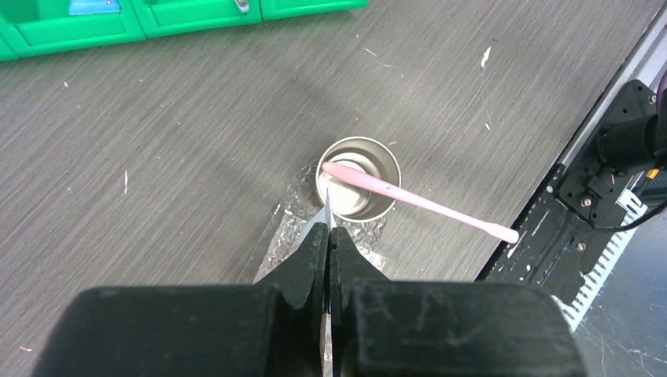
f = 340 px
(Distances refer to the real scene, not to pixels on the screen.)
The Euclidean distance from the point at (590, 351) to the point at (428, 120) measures 34.2 centimeters.
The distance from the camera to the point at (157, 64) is 37.4 centimeters.
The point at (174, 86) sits 37.4 centimeters from the camera.
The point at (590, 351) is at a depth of 40.6 centimeters.
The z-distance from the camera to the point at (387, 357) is 3.0 centimeters.
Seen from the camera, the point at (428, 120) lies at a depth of 41.0 centimeters.
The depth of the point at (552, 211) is 41.9 centimeters.
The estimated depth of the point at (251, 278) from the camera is 36.6 centimeters.
